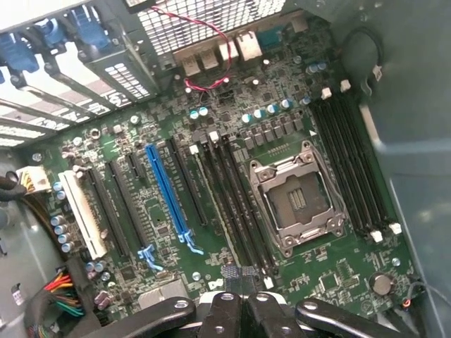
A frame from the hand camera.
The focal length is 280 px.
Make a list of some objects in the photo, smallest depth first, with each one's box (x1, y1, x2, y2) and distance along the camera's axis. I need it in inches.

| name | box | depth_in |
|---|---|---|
| black cable | [341, 26, 385, 66] | 8.7 |
| multicolored wire bundle | [44, 273, 84, 317] | 9.3 |
| multicolored wire bundle | [18, 171, 35, 193] | 9.4 |
| black cable | [20, 195, 68, 261] | 10.3 |
| green motherboard | [23, 19, 414, 319] | 10.4 |
| red wire | [151, 6, 232, 92] | 10.7 |
| black cable | [407, 281, 451, 307] | 10.8 |

